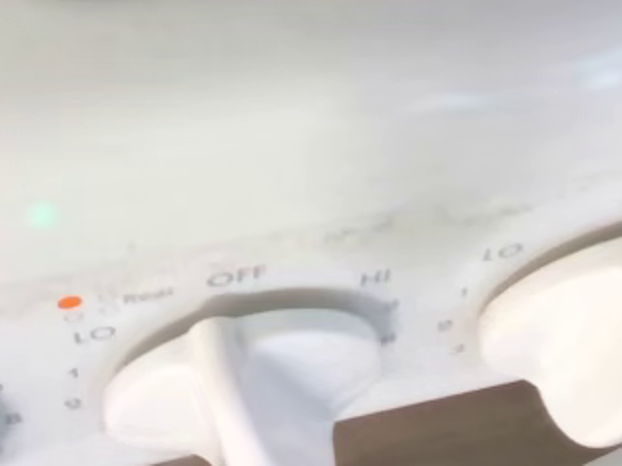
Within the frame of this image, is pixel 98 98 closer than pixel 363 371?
Yes

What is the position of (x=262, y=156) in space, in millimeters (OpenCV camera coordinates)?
(-7, -10, 162)

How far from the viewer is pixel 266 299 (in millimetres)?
197

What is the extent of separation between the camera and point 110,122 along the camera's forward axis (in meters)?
0.15

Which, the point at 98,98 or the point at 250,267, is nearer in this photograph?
the point at 98,98

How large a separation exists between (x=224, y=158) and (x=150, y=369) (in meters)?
0.05

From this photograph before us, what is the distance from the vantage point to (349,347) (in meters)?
0.20

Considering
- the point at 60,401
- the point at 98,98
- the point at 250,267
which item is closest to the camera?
the point at 98,98

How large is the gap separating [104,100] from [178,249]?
0.099ft

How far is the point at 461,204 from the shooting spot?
18.6cm

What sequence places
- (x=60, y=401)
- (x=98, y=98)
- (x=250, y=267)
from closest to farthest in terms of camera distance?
1. (x=98, y=98)
2. (x=250, y=267)
3. (x=60, y=401)

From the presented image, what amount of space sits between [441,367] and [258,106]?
99mm

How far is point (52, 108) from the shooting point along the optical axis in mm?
151

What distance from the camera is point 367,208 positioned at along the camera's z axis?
17.8 centimetres

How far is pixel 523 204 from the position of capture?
0.19m

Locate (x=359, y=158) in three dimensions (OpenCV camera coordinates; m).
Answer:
(0.007, -0.010, 0.168)

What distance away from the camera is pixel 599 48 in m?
0.17

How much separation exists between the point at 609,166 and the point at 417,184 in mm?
32

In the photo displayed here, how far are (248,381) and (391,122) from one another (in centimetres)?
5.1

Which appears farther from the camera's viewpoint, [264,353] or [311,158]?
[264,353]

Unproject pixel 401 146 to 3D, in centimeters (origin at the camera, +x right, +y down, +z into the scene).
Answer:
(1.3, -1.2, 16.9)

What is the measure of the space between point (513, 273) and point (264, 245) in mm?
52

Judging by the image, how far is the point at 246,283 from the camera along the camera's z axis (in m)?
0.19
